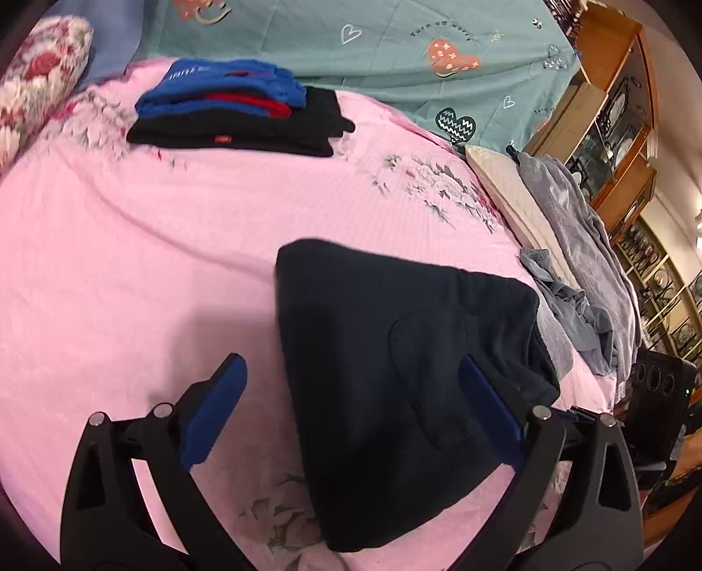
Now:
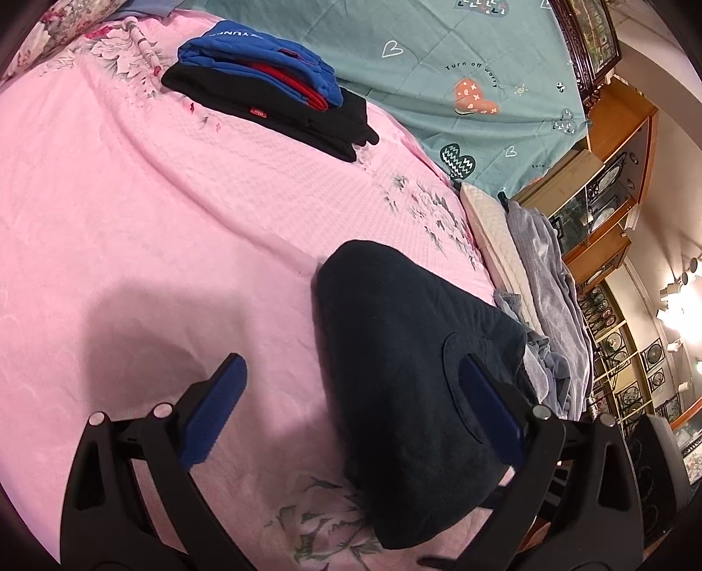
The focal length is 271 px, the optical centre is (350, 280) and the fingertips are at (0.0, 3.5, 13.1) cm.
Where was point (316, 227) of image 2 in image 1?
[291, 233]
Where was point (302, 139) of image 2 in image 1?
[273, 149]
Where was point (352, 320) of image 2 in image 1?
[305, 323]
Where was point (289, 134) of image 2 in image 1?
[259, 148]
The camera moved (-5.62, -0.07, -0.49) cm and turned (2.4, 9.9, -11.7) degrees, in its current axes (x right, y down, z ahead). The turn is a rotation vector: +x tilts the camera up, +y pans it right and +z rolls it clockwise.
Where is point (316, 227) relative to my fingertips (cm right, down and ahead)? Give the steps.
Same point in image 1: (291, 233)
Lens distortion: small
Without the rotation = (291, 233) rotated by (-2.4, -9.9, 11.7) degrees = (251, 226)
Shift in x = 251 - 316 = -65 px
Pixels from centre = 251 - 350 = -99 px
Depth = (focal length * move right - pixels from centre * move ahead) / shift = (271 * (-5.62) - (-99) * (-0.49)) / (-65) = (-1523.02 - 48.51) / (-65) = -1571.53 / (-65) = 24.2 cm
Right of the camera = (x - centre x) * depth / focal length = (316 - 350) * 24.2 / 271 = -3.0 cm
Down from the camera = (y - centre y) * depth / focal length = (227 - 280) * 24.2 / 271 = -4.7 cm
From the fingertips = (right, down, depth) - fingertips = (-3.0, -4.7, 24.2) - (0.0, 3.5, 13.1) = (-3.0, -8.2, 11.1) cm
Is that point where the fingertips would close? no
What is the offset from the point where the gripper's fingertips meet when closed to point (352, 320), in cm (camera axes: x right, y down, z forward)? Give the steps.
Same point in image 1: (305, 323)
Lens distortion: small
Without the rotation = (305, 323) rotated by (-2.4, -9.9, 11.7) degrees = (245, 321)
Shift in x = 245 - 352 = -107 px
Pixels from centre = 245 - 350 = -105 px
Depth = (focal length * move right - pixels from centre * move ahead) / shift = (271 * (-5.62) - (-105) * (-0.49)) / (-107) = (-1523.02 - 51.45) / (-107) = -1574.47 / (-107) = 14.7 cm
Right of the camera = (x - centre x) * depth / focal length = (352 - 350) * 14.7 / 271 = 0.1 cm
Down from the camera = (y - centre y) * depth / focal length = (320 - 280) * 14.7 / 271 = 2.2 cm
From the fingertips = (right, down, depth) - fingertips = (0.1, 2.2, 14.7) - (0.0, 3.5, 13.1) = (0.1, -1.3, 1.6) cm
Is that point where the fingertips would close? no
